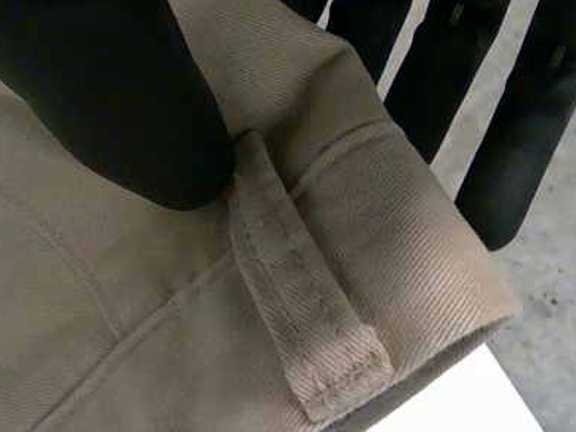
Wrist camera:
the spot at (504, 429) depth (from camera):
19.1 inches
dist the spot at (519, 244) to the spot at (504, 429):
6.9 inches
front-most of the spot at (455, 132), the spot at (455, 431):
The spot at (455, 431)
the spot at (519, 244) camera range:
22.0 inches
